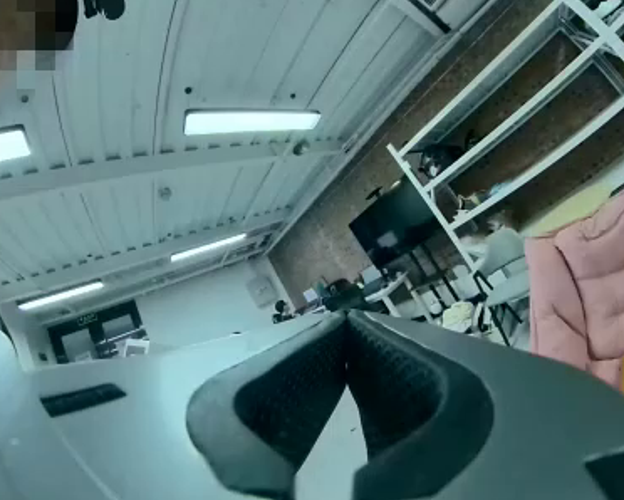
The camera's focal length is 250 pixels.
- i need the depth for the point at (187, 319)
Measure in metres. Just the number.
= 5.031
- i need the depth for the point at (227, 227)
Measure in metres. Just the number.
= 4.486
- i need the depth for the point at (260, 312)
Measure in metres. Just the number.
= 5.686
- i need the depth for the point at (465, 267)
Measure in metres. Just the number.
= 2.774
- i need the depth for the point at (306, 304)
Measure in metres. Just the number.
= 5.712
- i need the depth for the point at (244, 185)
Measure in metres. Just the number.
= 3.587
